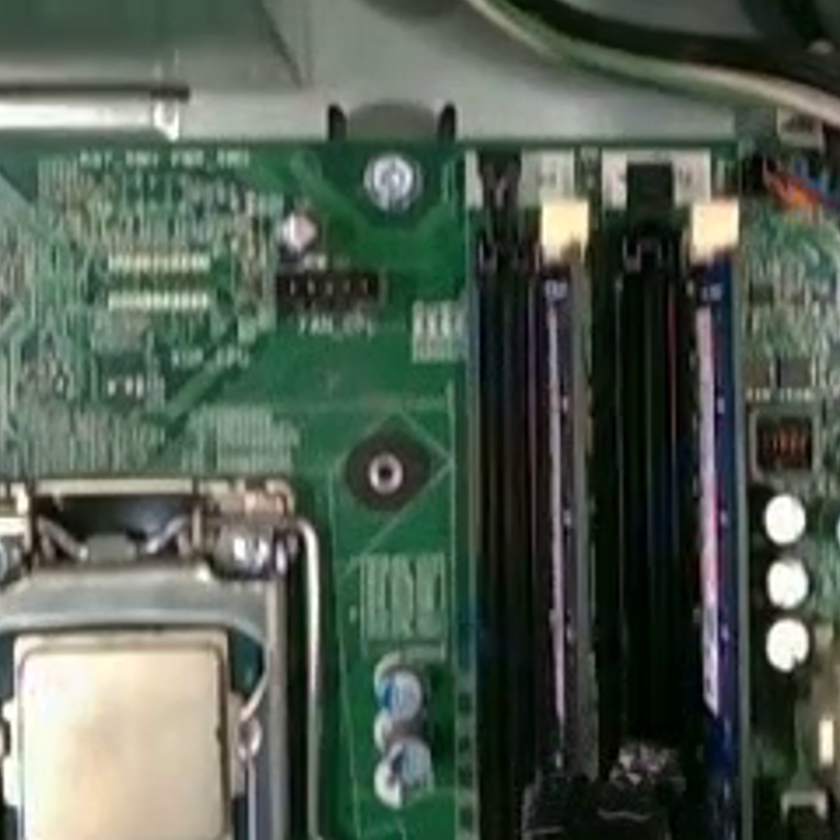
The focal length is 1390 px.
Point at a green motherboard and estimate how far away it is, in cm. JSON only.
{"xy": [148, 313], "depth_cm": 20.4}
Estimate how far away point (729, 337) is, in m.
0.191
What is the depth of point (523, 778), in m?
0.200
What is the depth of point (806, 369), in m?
0.209
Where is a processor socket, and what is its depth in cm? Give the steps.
Pixel: (124, 747)
Endpoints: (8, 752), (232, 752)
Size in pixels = 232 − 8 = 224 px
Actual size ≈ 3.1 cm
Depth = focal length × actual size ÷ size in pixels = 1390 × 3.1 ÷ 224 = 19.2 cm
